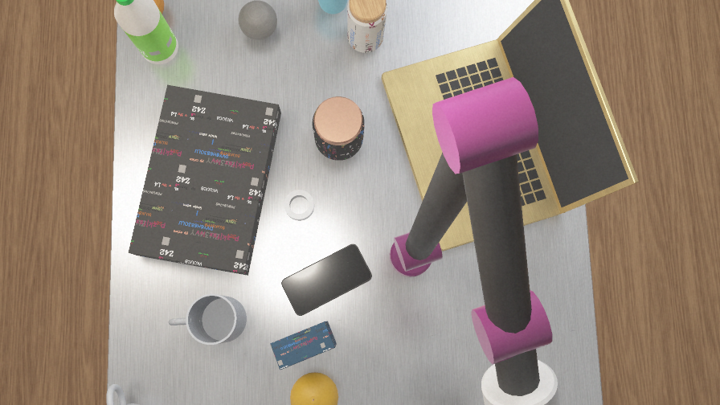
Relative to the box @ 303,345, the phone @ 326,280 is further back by 18.4 centimeters.
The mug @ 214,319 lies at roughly 114.8 centimeters from the camera.
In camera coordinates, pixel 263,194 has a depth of 117.0 centimeters.
